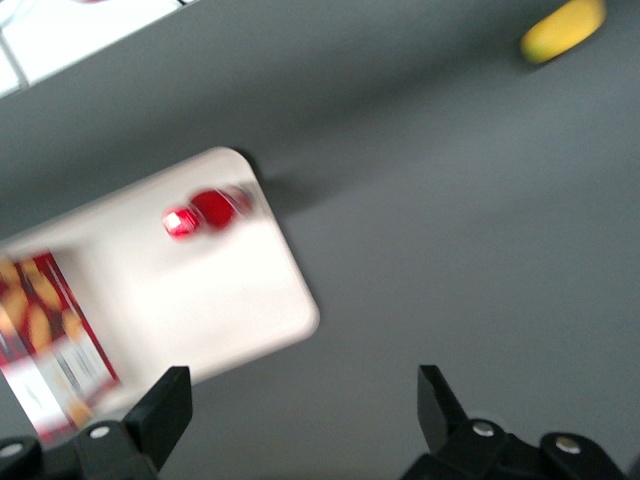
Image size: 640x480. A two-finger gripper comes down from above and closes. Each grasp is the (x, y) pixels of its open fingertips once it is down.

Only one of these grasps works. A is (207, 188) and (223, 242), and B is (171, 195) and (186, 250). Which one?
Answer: B

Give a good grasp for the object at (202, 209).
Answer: [[181, 190], [206, 246]]

